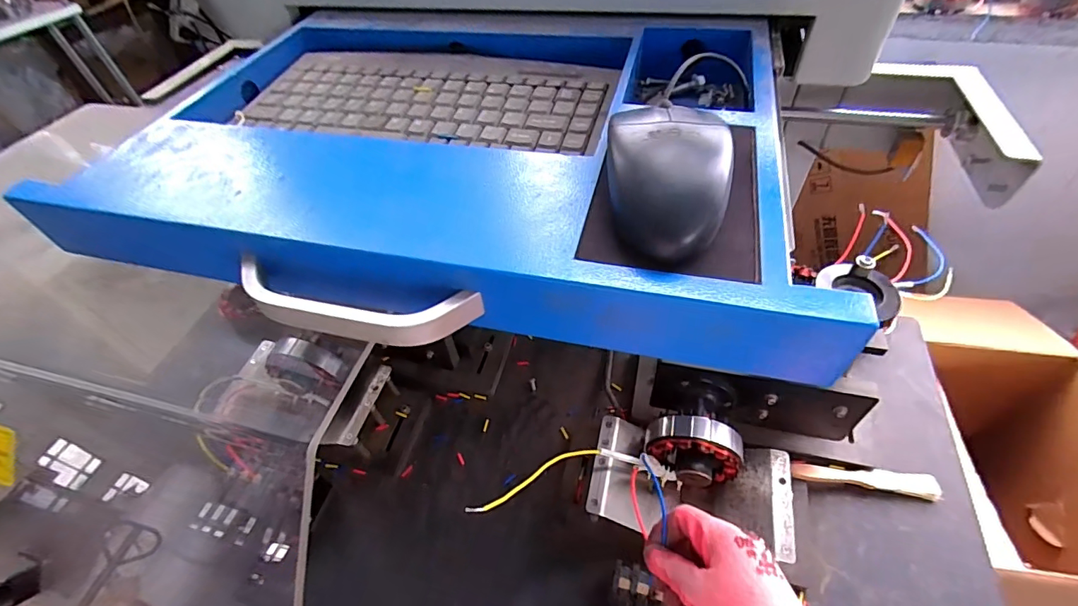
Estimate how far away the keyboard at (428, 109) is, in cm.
37.1
